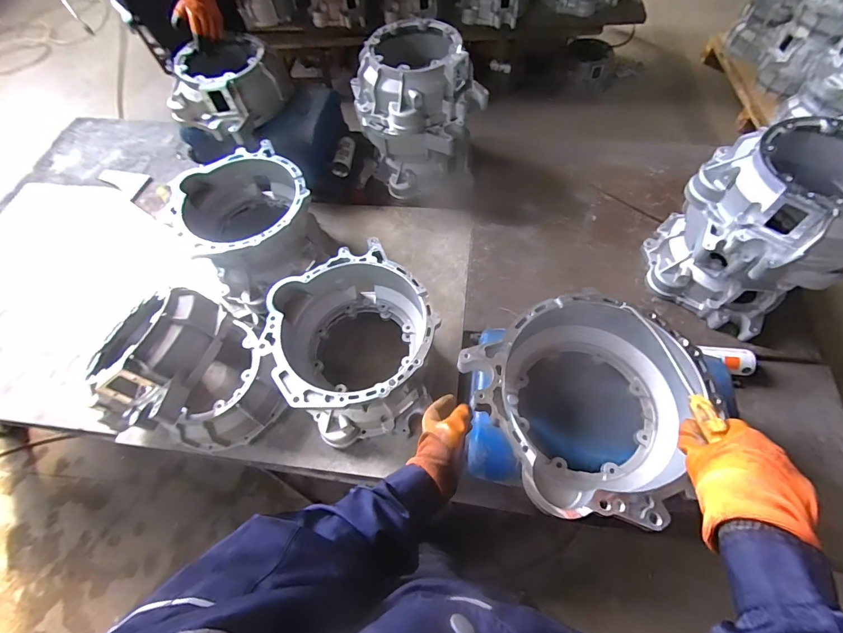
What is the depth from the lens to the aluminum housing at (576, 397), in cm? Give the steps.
Opposite edges: (536, 304), (671, 522)
Actual size across the line of sight: about 41.3 cm
Size in the image = sqrt((671 - 536)^2 + (522 - 304)^2) = 256 px
Focal length: about 400 px
Depth = focal length * actual size / size in the image = 400 * 41.3 / 256 = 64.5 cm
